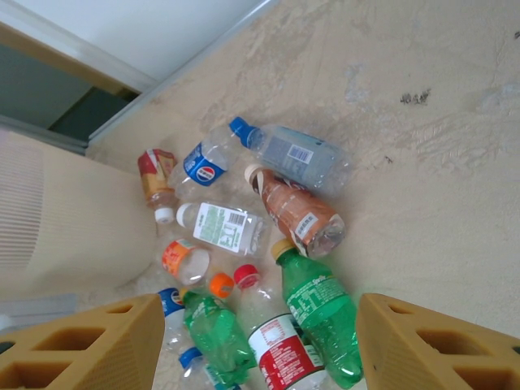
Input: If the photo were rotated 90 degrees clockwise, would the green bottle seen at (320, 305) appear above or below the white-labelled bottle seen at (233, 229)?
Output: below
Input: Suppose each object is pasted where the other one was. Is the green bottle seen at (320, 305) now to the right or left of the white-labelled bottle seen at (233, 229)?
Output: left
